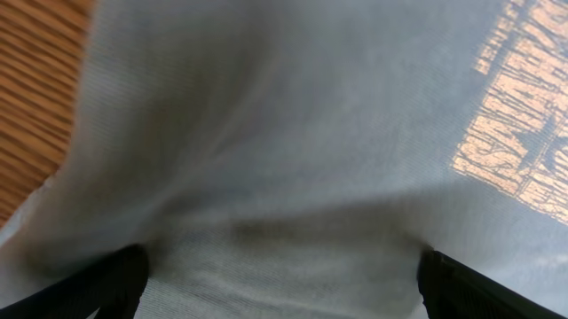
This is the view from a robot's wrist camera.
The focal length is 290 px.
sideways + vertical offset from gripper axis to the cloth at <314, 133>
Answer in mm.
right 10, up 41

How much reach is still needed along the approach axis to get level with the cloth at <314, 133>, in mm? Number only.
12

